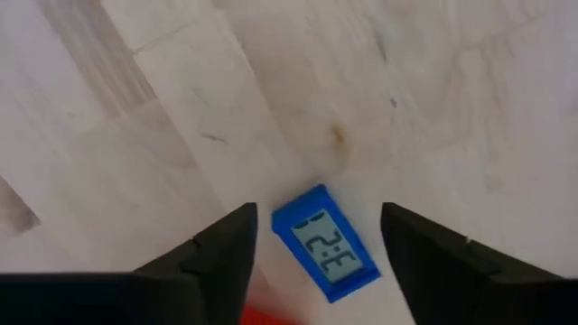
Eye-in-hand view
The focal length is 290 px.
The small blue rectangular clock is located 57 mm from the end effector's fingertips.
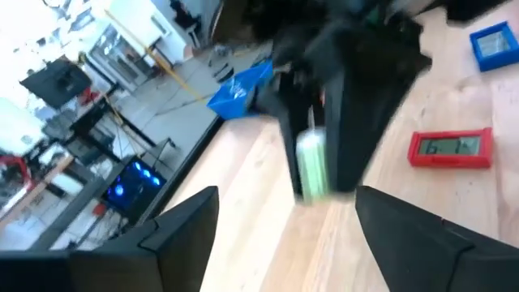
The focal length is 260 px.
The red clock at (450, 148) is located 206 mm from the end effector's fingertips.
